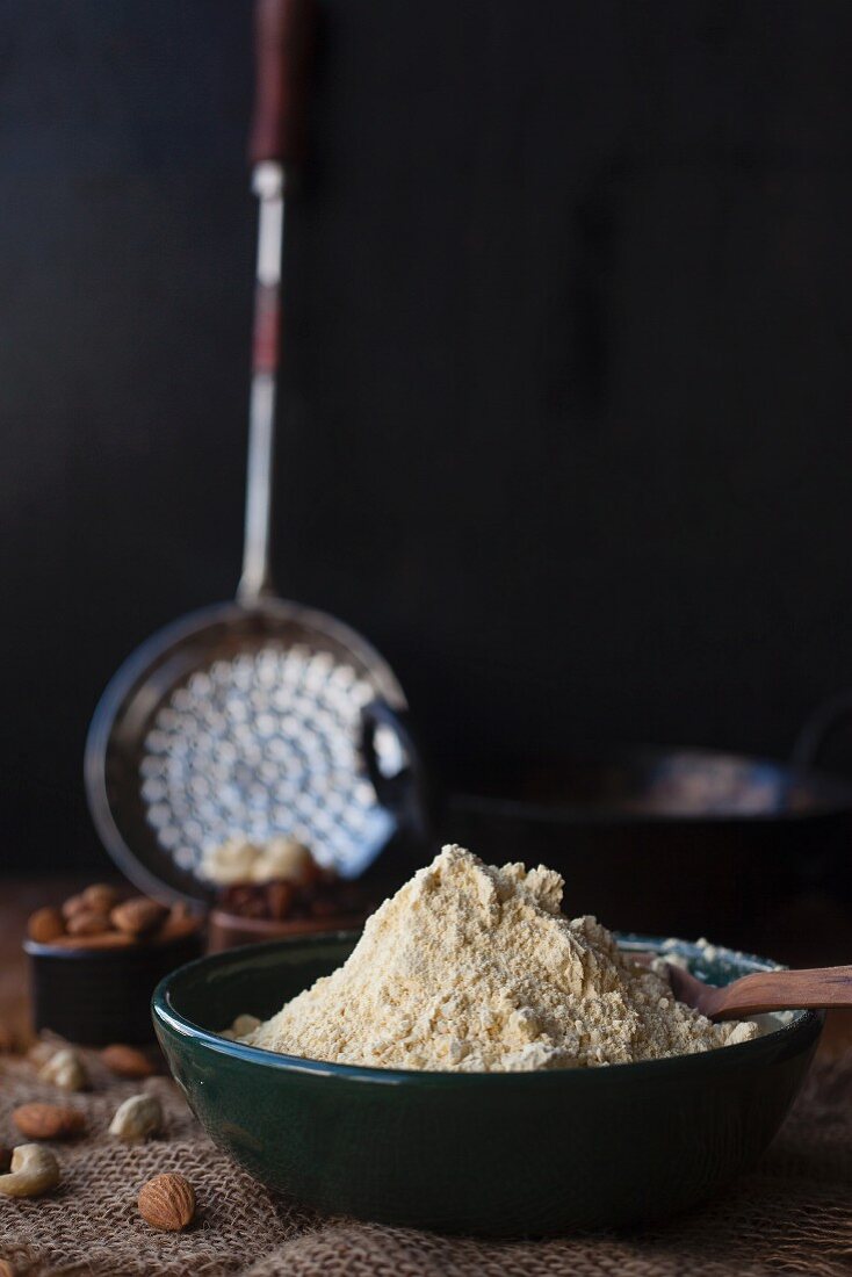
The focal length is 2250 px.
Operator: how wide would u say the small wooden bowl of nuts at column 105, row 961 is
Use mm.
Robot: 69
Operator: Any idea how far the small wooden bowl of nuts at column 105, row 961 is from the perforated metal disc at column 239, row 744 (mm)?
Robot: 265
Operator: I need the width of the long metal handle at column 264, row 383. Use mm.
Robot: 12
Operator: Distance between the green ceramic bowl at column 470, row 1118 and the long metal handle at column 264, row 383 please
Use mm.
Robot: 586
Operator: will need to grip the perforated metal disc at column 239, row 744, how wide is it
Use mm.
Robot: 144
